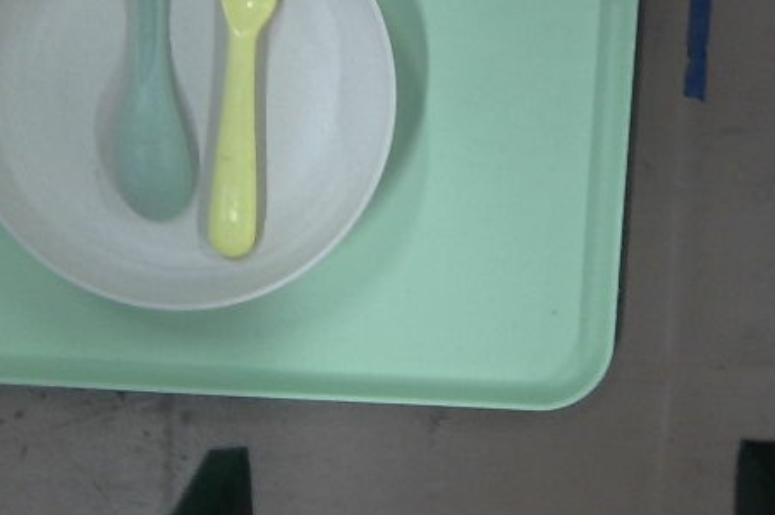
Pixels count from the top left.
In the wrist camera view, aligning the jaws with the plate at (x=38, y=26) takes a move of 19.6cm left and 10.6cm up.
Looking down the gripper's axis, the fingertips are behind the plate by 22.0cm.
